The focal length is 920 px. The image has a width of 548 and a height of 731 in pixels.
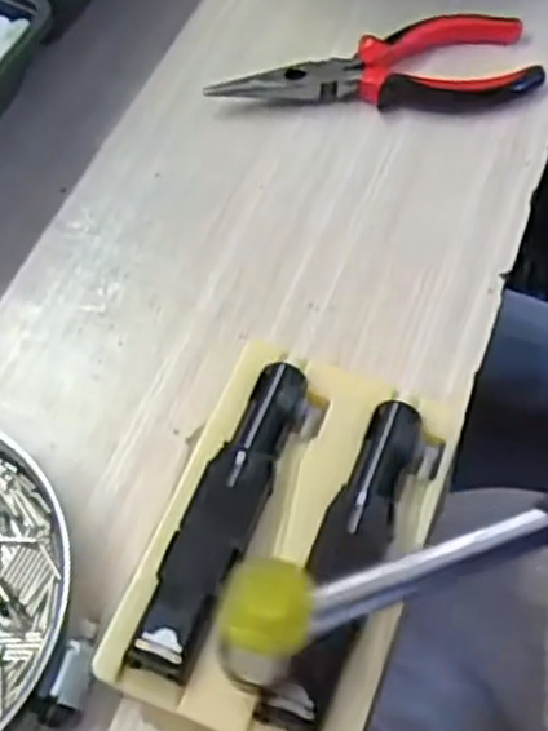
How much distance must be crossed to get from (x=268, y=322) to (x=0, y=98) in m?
0.156

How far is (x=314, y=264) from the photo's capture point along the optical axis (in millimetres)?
404

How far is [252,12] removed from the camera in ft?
1.570

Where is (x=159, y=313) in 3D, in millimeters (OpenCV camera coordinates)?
(-49, -22, 392)

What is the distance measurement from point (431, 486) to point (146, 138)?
21.8 cm

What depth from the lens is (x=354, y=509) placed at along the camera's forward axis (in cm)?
32.0

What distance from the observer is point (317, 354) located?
0.385m

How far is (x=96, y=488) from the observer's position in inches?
13.93

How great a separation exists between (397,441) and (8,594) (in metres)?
0.149

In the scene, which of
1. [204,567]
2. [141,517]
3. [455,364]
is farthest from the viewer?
[455,364]

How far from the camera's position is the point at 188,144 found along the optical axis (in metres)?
0.435

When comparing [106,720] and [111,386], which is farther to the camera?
[111,386]

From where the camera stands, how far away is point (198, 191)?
425mm

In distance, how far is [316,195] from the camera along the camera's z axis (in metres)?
0.421

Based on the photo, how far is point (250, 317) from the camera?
392 mm

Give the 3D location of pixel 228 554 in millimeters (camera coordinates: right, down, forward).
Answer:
(-15, 64, 312)

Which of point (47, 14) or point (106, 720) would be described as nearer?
point (106, 720)

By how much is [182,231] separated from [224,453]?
127 millimetres

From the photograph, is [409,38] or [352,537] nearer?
[352,537]

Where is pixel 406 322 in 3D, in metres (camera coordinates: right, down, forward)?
(0.056, -0.018, 0.391)

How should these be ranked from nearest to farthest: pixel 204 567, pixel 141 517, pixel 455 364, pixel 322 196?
pixel 204 567 → pixel 141 517 → pixel 455 364 → pixel 322 196

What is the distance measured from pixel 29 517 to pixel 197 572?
7.1 centimetres

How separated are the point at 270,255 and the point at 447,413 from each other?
109 millimetres
